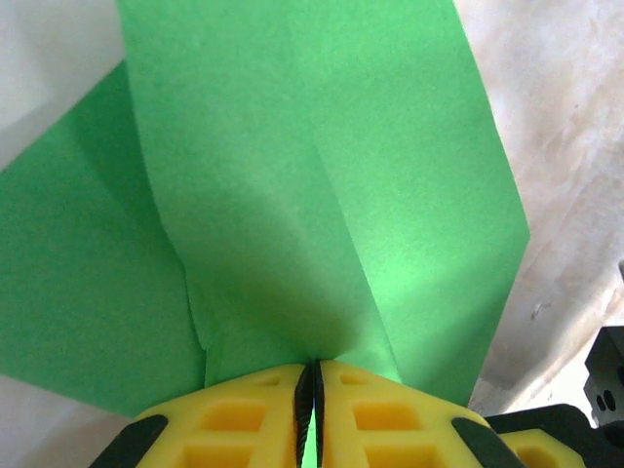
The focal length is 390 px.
The distance from the camera to the surface at (x=348, y=185) is 3.2 in.
Measured from the camera, the surface at (x=498, y=320) is 5.3 in away.
Going straight from the surface at (x=384, y=316) to the surface at (x=21, y=342) covers 3.0 in.
The camera is separated from the surface at (x=601, y=262) by 6.7 in.
Depth comparison of the surface at (x=21, y=342) and the surface at (x=500, y=317): the farther is the surface at (x=500, y=317).
Along the camera's viewing axis, the surface at (x=336, y=231) is 3.3 in out.
Straight-line distance, the surface at (x=498, y=320) to the surface at (x=348, y=185): 3.5 in.
From the lens, the surface at (x=384, y=316) is about 3.9 in away.
